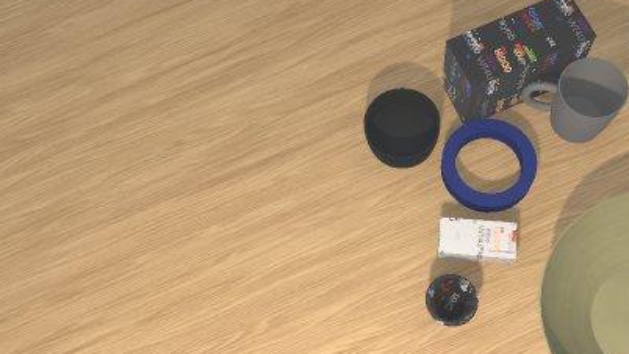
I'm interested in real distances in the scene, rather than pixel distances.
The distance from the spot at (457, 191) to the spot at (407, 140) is 90 mm.
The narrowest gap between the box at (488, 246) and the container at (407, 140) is 71 mm.
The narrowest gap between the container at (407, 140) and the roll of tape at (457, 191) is 10 mm.
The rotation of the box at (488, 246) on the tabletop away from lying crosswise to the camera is 7 deg.
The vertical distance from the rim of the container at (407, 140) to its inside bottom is 35 mm.
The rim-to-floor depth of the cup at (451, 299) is 39 mm.
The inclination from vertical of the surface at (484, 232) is 90 deg.
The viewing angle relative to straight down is 20 deg.
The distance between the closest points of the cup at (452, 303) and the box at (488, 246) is 28 mm.
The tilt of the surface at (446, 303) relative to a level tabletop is 1 deg.
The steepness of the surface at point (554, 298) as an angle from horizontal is 48 deg.
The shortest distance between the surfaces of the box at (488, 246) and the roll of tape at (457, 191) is 17 mm.
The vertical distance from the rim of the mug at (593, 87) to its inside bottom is 83 mm.
